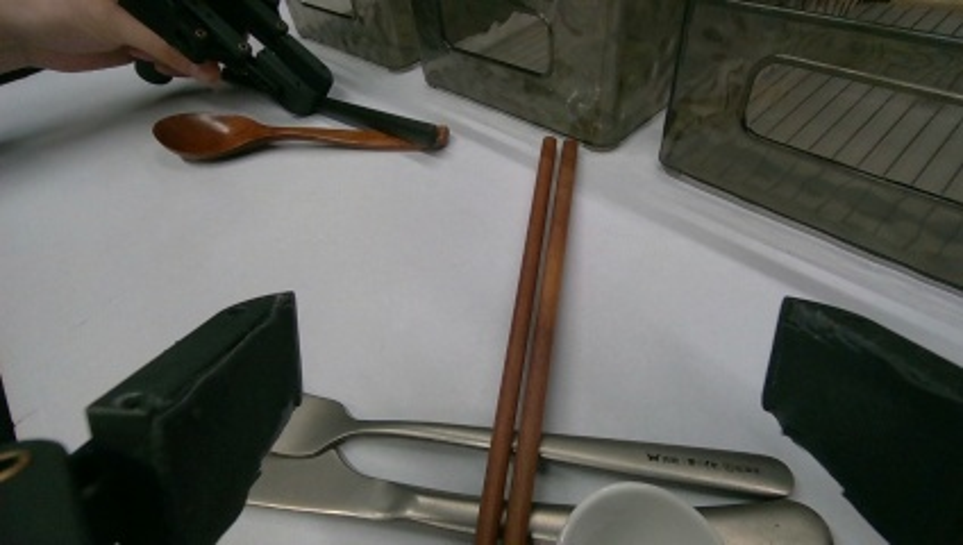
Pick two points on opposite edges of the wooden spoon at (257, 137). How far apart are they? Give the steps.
Real size ≈ 14.4 cm
Edges: (155, 137), (394, 137)
Size in pixels = 394 - 155 = 239 px
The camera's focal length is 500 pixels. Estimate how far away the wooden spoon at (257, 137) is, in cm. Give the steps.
Distance from the camera = focal length · real size / size in pixels = 500 · 14.4 / 239 = 30.1 cm
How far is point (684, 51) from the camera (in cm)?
19.0
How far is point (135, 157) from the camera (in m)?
0.315
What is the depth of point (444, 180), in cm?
25.1
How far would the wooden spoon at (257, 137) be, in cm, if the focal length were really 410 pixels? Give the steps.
Distance from the camera = focal length · real size / size in pixels = 410 · 14.4 / 239 = 24.7 cm
